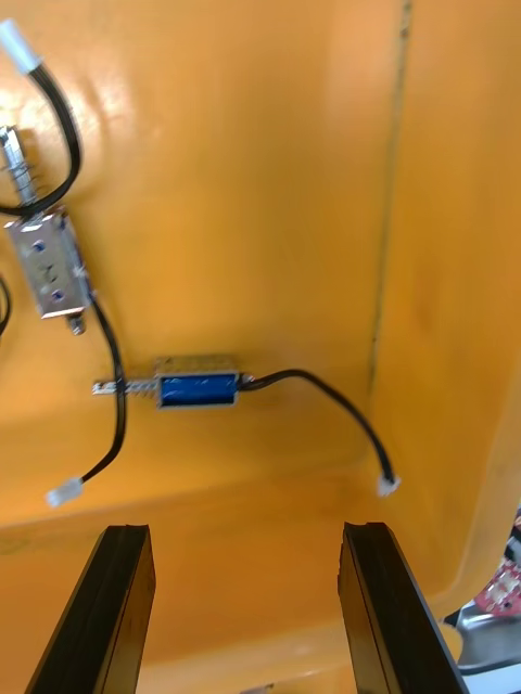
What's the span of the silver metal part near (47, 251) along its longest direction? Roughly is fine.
approx. 3 cm
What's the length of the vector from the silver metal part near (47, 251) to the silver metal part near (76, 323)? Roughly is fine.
approx. 3 cm
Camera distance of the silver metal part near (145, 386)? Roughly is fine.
approx. 16 cm
